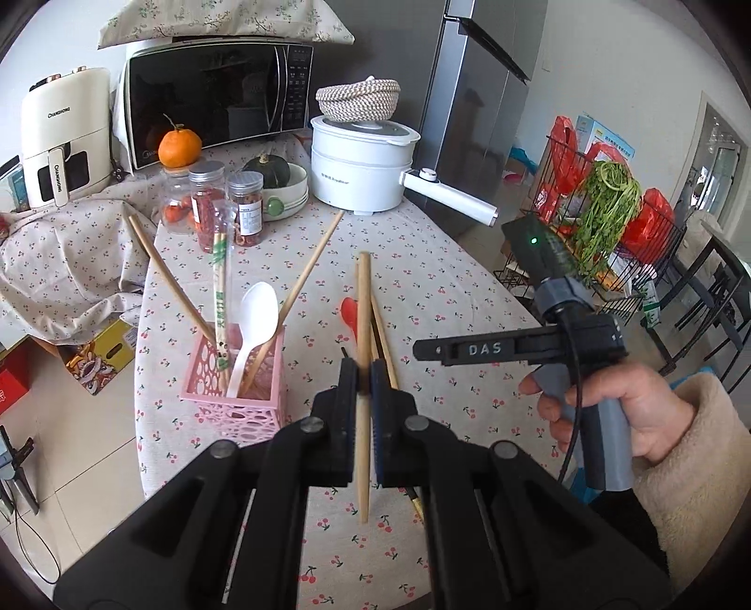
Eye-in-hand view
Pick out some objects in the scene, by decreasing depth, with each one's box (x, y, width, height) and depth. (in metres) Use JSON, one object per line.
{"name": "white electric cooking pot", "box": [311, 116, 187, 110], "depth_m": 0.517}
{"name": "dark green pumpkin", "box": [243, 153, 48, 36], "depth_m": 0.498}
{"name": "white woven basket", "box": [315, 76, 85, 46], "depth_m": 0.461}
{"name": "glass jar", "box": [160, 168, 33, 66], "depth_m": 0.450}
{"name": "glass jar", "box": [227, 171, 37, 76], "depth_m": 0.397}
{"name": "red spoon", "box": [339, 297, 19, 45], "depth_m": 0.393}
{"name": "orange pumpkin", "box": [158, 115, 44, 53], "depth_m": 0.374}
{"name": "glass jar", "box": [189, 160, 37, 93], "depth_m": 0.357}
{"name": "white plastic spoon", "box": [226, 282, 53, 116], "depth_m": 0.218}
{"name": "pink plastic basket", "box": [180, 330, 106, 116], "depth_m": 0.210}

